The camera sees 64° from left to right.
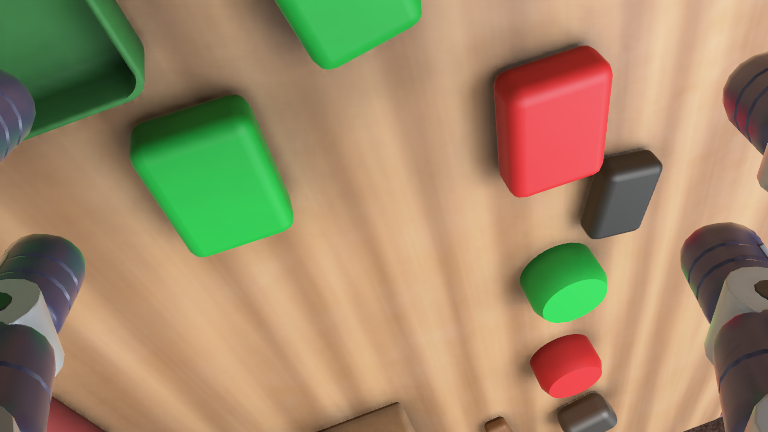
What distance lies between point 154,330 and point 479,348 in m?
0.25

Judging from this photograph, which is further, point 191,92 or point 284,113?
point 284,113

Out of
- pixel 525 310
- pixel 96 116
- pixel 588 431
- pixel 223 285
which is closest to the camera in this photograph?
pixel 96 116

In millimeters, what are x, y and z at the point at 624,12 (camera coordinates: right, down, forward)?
(118, -100, 303)

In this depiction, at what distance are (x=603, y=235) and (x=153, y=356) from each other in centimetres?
29.9

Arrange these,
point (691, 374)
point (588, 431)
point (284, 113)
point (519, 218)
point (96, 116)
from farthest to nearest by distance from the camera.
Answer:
1. point (691, 374)
2. point (588, 431)
3. point (519, 218)
4. point (284, 113)
5. point (96, 116)

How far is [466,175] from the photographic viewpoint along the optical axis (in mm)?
354

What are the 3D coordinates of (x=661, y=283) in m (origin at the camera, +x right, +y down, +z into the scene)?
(0.227, 0.055, 0.505)

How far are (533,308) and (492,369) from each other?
0.12 metres

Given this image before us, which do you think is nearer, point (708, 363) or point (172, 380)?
point (172, 380)

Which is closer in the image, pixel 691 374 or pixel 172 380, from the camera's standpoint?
pixel 172 380

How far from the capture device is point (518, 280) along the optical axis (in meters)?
0.45

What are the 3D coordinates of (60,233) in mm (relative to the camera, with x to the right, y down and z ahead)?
(-160, 9, 306)

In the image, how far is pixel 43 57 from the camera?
24.0 cm

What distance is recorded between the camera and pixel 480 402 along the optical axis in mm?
572

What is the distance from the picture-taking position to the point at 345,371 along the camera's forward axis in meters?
0.47

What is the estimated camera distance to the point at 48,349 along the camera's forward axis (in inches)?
6.88

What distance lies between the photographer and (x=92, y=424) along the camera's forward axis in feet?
1.39

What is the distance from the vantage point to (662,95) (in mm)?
351

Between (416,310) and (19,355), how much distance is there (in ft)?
0.99

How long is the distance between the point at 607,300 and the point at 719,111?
0.605 ft

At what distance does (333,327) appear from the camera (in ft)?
1.40

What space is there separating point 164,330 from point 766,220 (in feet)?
1.47
